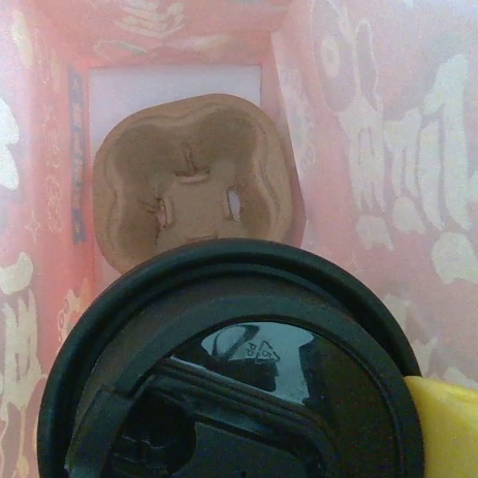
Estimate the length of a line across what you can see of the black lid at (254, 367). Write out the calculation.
True size ≈ 9.1 cm
Opposite edges: (53, 367), (417, 367)
Size in pixels = 417 − 53 = 364 px
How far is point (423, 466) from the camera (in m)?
0.082
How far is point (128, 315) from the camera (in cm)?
9.7
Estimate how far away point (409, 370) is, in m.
0.102
